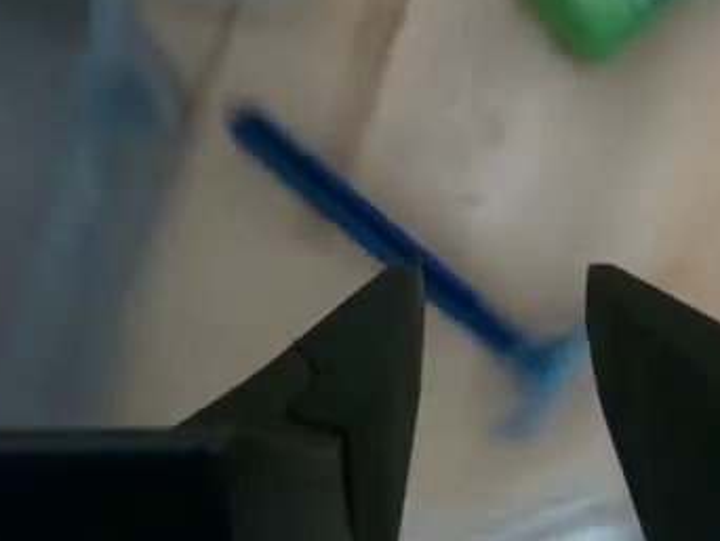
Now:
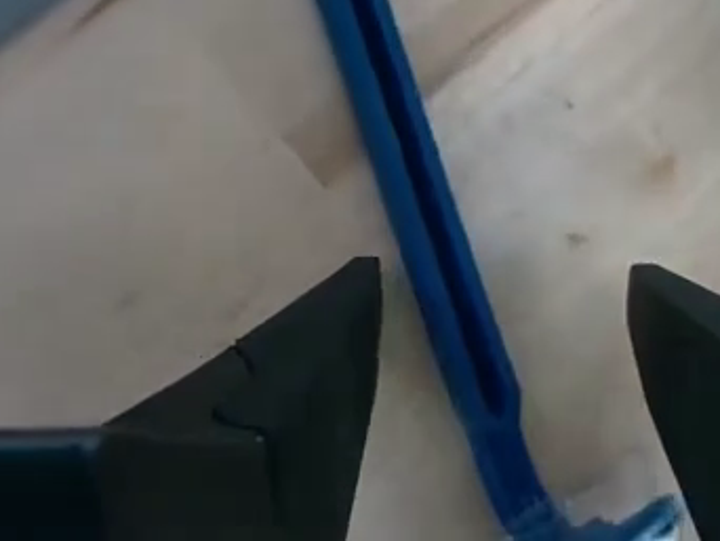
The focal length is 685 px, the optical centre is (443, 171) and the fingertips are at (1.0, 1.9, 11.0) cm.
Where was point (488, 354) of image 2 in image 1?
[451, 285]
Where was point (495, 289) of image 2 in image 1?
[439, 245]
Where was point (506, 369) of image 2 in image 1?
[464, 287]
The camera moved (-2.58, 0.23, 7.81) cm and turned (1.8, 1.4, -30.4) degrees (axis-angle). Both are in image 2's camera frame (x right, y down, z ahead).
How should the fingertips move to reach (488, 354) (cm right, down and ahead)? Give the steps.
In image 1: (451, 285)
Lens distortion: small
Corrected for the turn = (451, 285) rotated by (-1.8, -1.4, 30.4) degrees = (370, 290)
Parallax in x = 370 - 488 = -118 px
Pixels from centre = 370 - 443 = -73 px
Depth = (focal length × move right - pixels from centre × move ahead) / parallax = (685 × (-2.58) - (-73) × 7.81) / (-118) = (-1767.3 - (-570.13)) / (-118) = -1197.17 / (-118) = 10.1 cm
Right of the camera = (x - centre x) × depth / focal length = (488 - 443) × 10.1 / 685 = 0.7 cm
Down from the camera = (y - centre y) × depth / focal length = (354 - 171) × 10.1 / 685 = 2.7 cm
Offset = (right, down, depth) - fingertips = (0.7, 2.7, 10.1) - (1.0, 1.9, 11.0) = (-0.3, 0.8, -0.9) cm
Would closing now pinch that exact spot? yes
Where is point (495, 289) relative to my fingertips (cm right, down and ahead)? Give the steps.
In image 1: (439, 245)
Lens distortion: small
Corrected for the turn = (439, 245) rotated by (-1.8, -1.4, 30.4) degrees = (380, 249)
Parallax in x = 380 - 495 = -115 px
Pixels from centre = 380 - 443 = -63 px
Depth = (focal length × move right - pixels from centre × move ahead) / parallax = (685 × (-2.58) - (-63) × 7.81) / (-115) = (-1767.3 - (-492.03)) / (-115) = -1275.27 / (-115) = 11.1 cm
Right of the camera = (x - centre x) × depth / focal length = (495 - 443) × 11.1 / 685 = 0.8 cm
Down from the camera = (y - centre y) × depth / focal length = (289 - 171) × 11.1 / 685 = 1.9 cm
Offset = (right, down, depth) - fingertips = (0.8, 1.9, 11.1) - (1.0, 1.9, 11.0) = (-0.2, 0.0, 0.1) cm
Would closing now pinch that exact spot? yes
